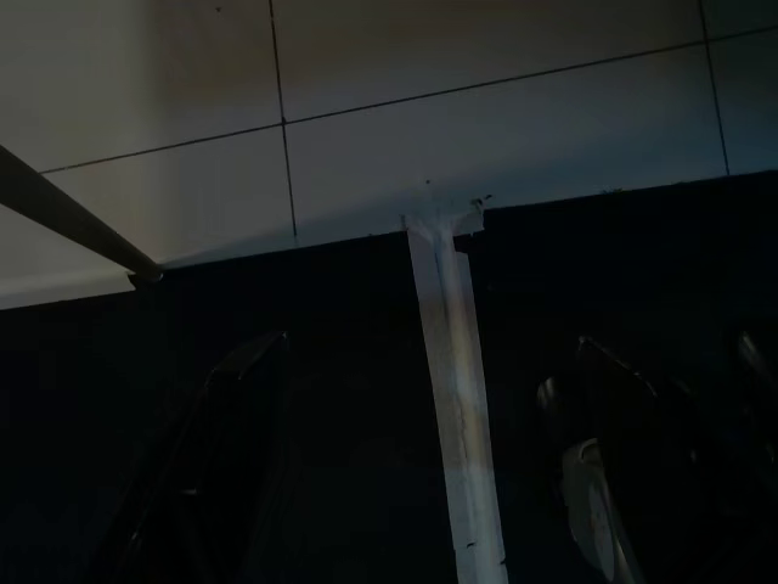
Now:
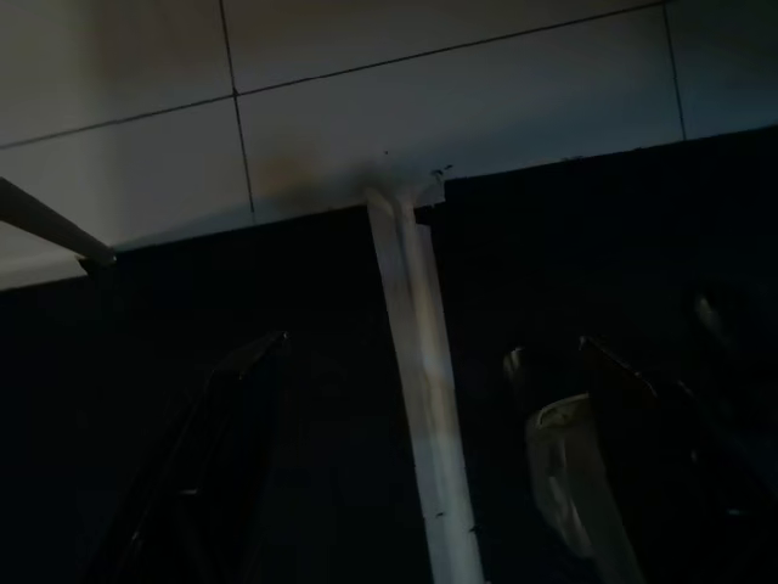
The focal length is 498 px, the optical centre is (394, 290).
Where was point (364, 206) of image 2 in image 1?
[404, 232]
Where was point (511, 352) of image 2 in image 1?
[546, 380]
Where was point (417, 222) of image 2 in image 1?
[456, 249]
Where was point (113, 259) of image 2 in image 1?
[160, 276]
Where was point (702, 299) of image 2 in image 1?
[744, 337]
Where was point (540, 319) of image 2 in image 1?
[577, 350]
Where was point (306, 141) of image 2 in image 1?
[350, 169]
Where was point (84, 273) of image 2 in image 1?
[132, 288]
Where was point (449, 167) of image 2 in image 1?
[488, 197]
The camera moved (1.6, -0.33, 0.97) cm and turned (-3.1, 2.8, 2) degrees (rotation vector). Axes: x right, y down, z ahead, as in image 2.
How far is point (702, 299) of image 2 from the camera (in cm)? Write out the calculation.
Same point in image 1: (744, 337)
Lens distortion: small
With the camera's turn undone = (744, 337) rotated by (3.1, -2.8, -2) degrees = (709, 297)
Parallax in x = 709 - 702 = 7 px, too small to triangulate
Depth by eye ≈ 59.1 cm
